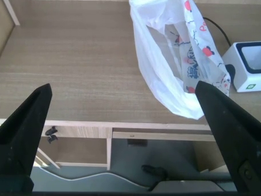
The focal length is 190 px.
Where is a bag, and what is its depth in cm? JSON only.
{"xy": [177, 58], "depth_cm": 51.1}
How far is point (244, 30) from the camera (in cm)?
58.5
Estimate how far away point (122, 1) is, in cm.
65.6
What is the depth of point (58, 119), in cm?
40.7
